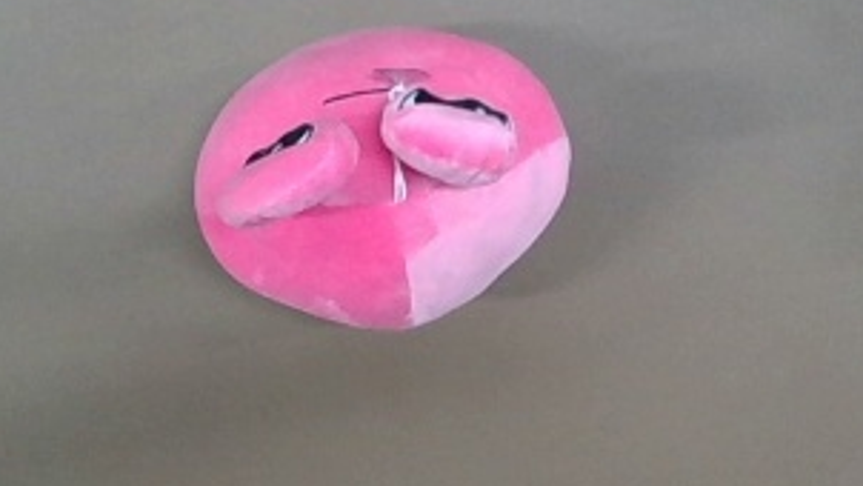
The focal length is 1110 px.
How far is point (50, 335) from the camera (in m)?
0.650
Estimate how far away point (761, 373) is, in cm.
64.7
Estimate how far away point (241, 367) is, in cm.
65.1
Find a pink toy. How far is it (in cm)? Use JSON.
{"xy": [375, 178], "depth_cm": 47.8}
